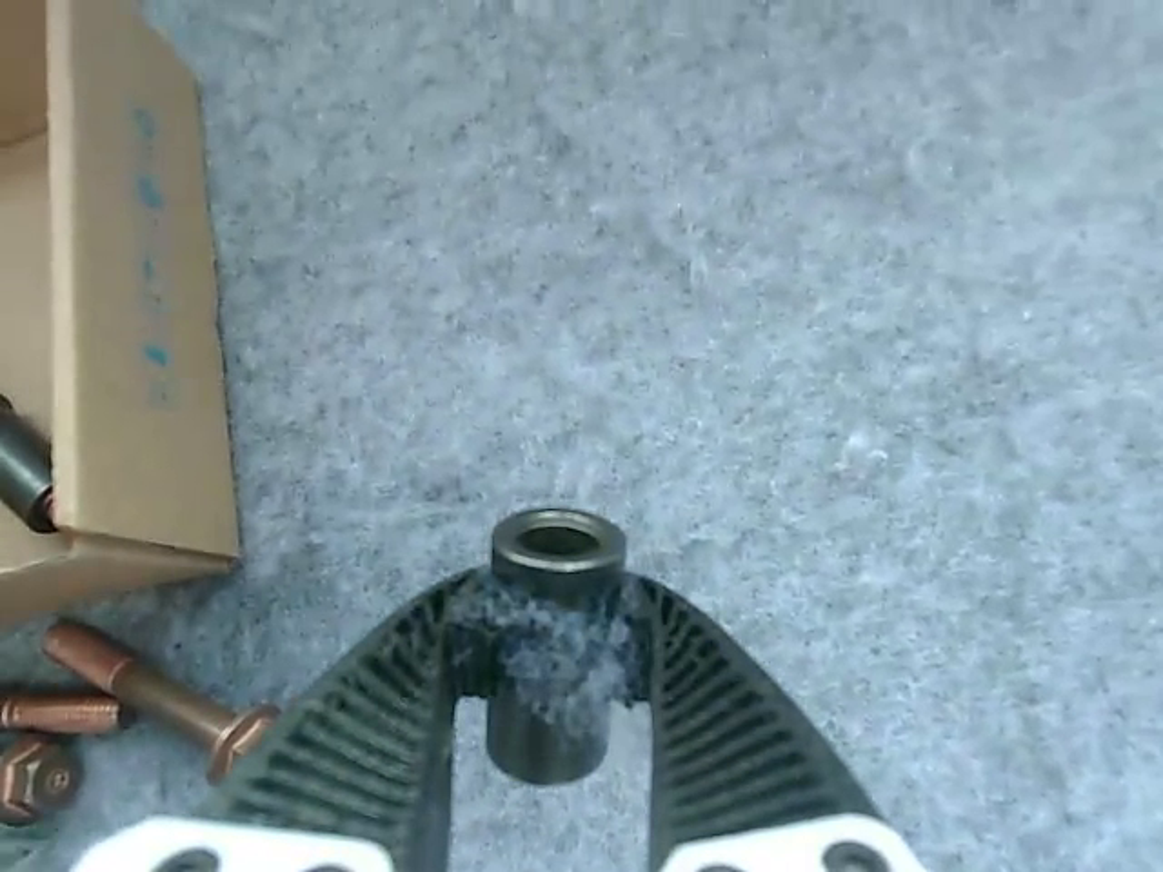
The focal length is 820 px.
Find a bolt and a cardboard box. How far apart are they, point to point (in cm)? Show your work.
Bolt: pixel (39, 771), depth ≈ 19.2 cm
Cardboard box: pixel (111, 355), depth ≈ 17.7 cm
Gap across the image ≈ 10.0 cm
Depth gap = 19.2 - 17.7 = 1.5 cm
Straight-line distance = √(gap across the image² + depth gap²) = √(10.0² + 1.5²) = 10.1 cm
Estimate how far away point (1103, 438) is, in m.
0.172
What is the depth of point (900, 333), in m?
0.186
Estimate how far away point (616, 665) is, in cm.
10.5
